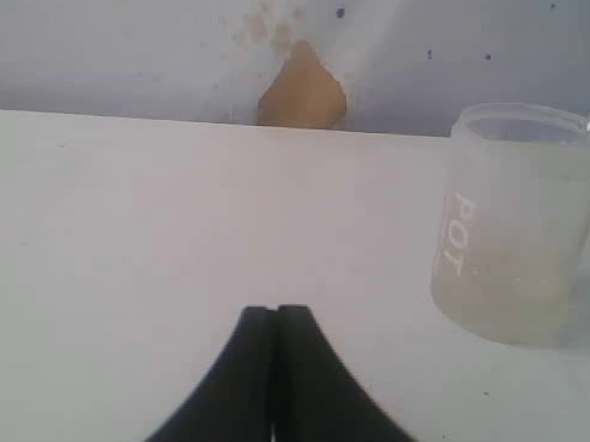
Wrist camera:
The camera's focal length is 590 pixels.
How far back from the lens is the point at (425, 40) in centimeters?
64.2

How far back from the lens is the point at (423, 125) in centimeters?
72.1

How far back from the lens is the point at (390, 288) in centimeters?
44.1

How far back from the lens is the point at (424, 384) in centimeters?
37.3

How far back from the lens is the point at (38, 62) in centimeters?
65.6

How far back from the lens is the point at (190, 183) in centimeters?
54.3

